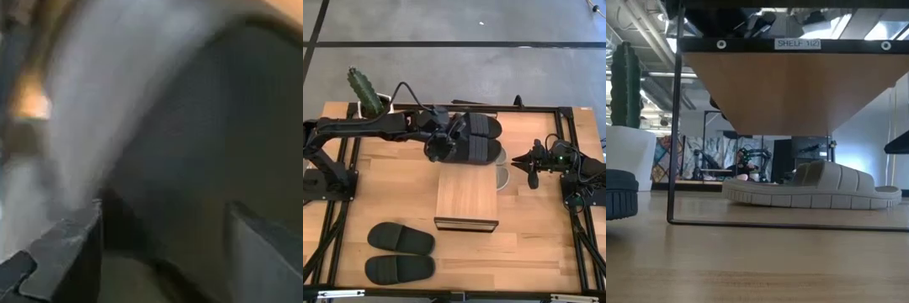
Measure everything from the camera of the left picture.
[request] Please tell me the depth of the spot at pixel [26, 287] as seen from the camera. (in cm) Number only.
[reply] 6.0
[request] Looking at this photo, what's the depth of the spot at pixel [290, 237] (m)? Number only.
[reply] 0.084
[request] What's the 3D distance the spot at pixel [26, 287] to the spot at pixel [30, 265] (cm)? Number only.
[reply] 0.7
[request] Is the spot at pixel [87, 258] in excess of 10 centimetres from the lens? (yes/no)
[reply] no
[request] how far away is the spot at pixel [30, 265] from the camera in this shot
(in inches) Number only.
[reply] 2.6
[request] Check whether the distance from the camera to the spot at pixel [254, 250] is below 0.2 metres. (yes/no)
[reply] yes
